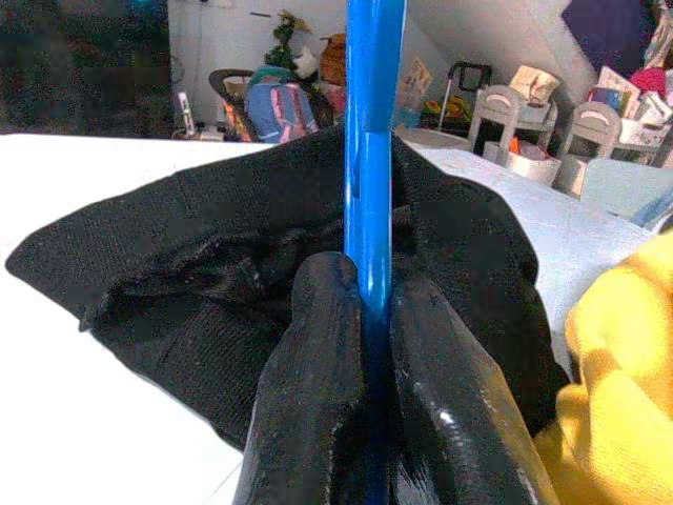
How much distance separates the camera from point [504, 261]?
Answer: Roughly 0.163 metres.
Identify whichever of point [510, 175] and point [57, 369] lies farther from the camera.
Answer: Point [510, 175].
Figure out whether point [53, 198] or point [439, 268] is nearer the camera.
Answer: Point [439, 268] is the nearer one.
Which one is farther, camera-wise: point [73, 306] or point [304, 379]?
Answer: It would be point [73, 306].
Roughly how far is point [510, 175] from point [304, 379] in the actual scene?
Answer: It's about 0.762 metres.
